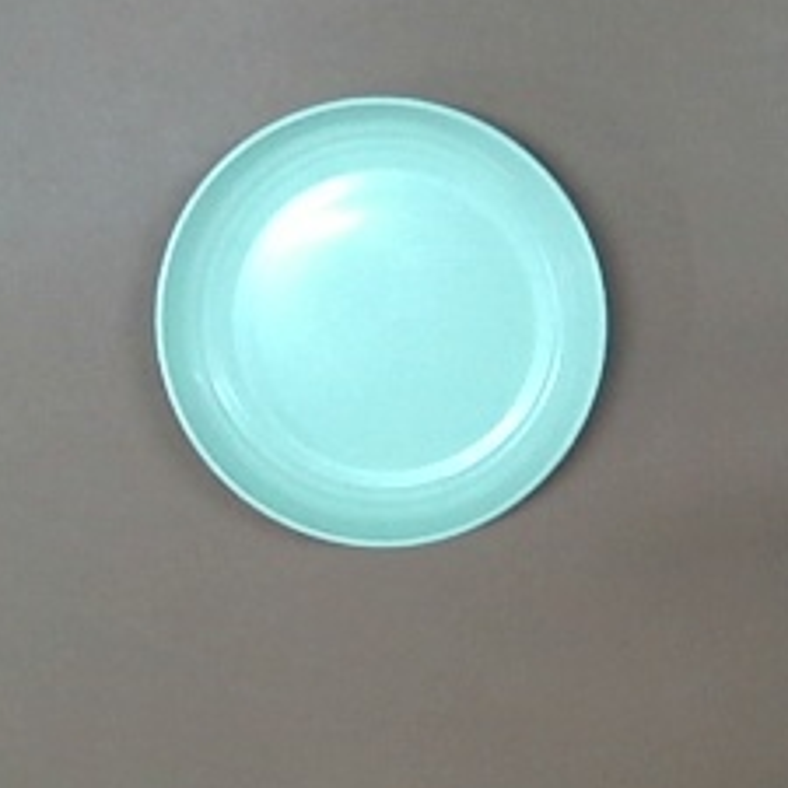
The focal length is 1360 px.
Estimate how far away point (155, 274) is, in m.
0.626
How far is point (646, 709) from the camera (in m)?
0.650
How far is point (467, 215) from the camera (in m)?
0.609
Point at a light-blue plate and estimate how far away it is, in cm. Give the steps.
Location: (376, 292)
Edges: (159, 322), (607, 322)
Size in pixels = 607 - 159 = 448 px
True size ≈ 19.9 cm
Depth = focal length * true size / size in pixels = 1360 * 19.9 / 448 = 60.4 cm
